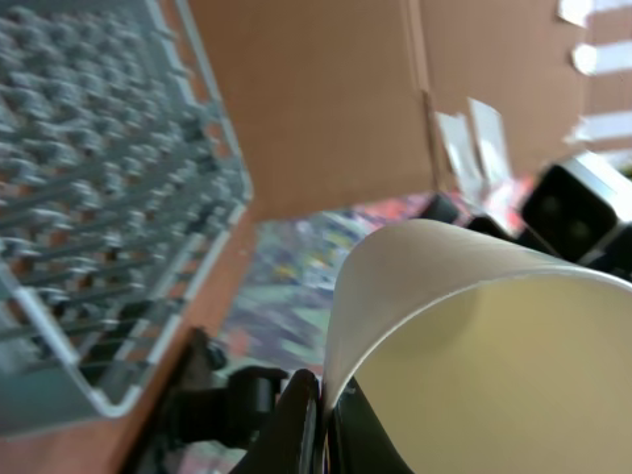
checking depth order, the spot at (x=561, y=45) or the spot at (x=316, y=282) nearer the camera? The spot at (x=561, y=45)
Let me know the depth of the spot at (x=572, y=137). ~870 mm
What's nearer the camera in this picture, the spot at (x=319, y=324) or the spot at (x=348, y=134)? The spot at (x=348, y=134)
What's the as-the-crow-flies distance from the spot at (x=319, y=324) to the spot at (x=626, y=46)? ~918 mm
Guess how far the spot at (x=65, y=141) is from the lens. ~456 mm
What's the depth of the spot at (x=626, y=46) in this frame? ~790 mm
